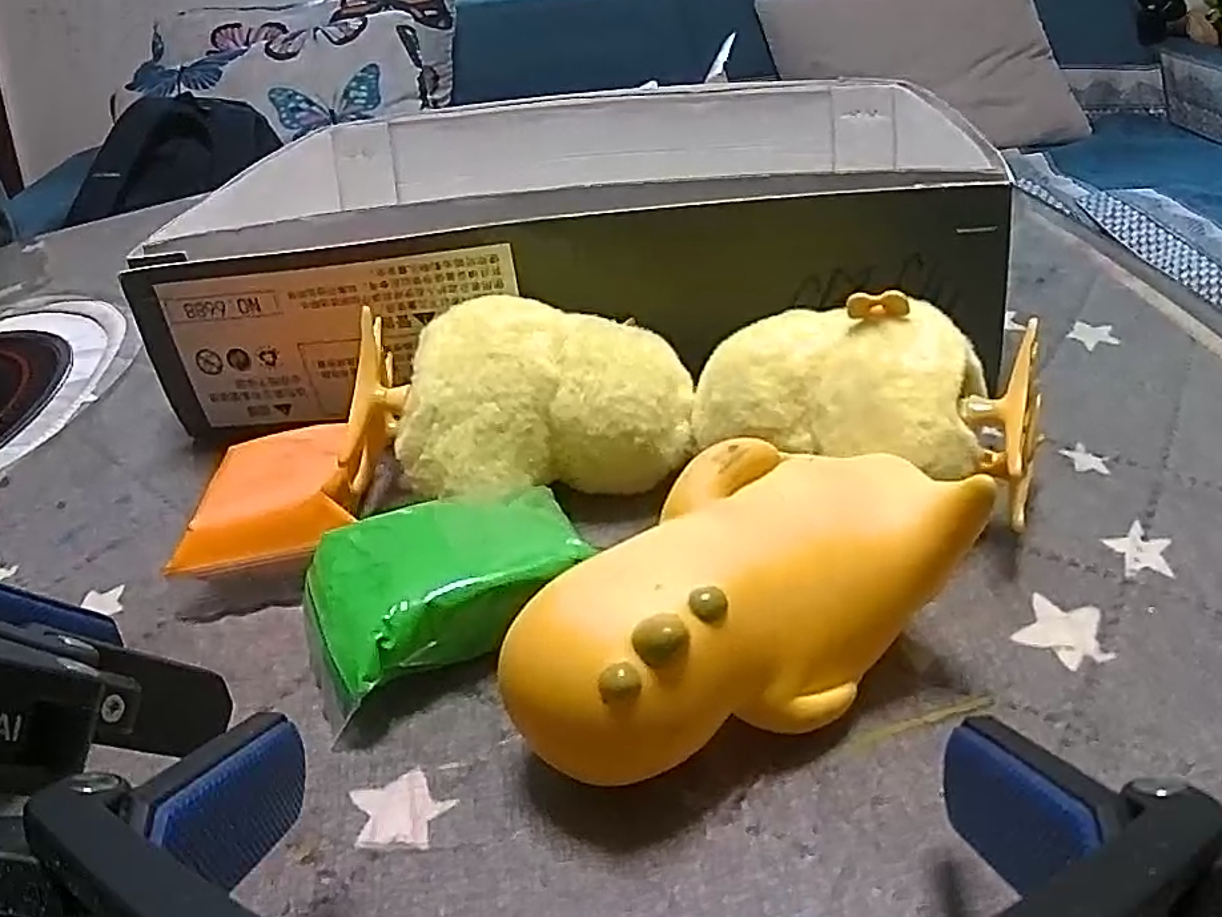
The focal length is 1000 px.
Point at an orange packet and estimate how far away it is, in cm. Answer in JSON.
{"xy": [258, 502], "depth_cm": 25.2}
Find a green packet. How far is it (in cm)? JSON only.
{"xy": [438, 588], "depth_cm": 21.1}
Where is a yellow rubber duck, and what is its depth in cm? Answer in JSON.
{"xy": [744, 615], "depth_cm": 17.0}
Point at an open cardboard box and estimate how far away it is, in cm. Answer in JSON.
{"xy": [758, 242], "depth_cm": 27.4}
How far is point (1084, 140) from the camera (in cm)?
177.8
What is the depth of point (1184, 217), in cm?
133.6
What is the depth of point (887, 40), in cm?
180.9
